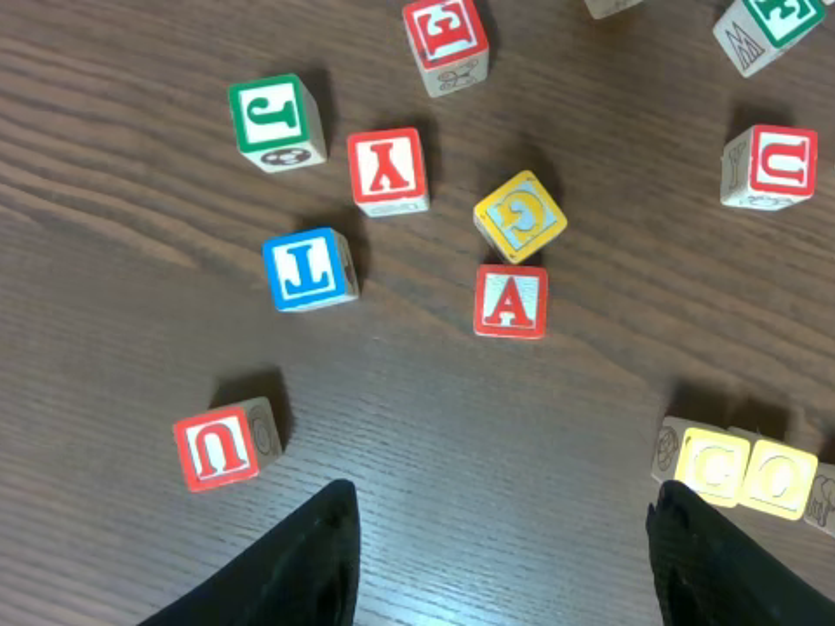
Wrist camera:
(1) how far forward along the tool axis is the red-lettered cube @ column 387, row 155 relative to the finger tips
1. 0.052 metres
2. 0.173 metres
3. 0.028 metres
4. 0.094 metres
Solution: 2
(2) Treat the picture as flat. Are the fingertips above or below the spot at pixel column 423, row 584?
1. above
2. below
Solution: 1
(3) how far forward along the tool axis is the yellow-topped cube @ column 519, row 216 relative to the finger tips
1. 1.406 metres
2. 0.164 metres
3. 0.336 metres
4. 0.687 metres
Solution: 2
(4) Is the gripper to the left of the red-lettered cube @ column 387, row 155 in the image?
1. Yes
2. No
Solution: 2
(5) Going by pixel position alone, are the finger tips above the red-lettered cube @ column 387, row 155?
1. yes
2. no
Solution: 2
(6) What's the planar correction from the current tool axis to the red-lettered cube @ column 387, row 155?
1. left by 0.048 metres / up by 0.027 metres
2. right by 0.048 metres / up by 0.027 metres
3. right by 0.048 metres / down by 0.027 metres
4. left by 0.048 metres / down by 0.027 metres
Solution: 1
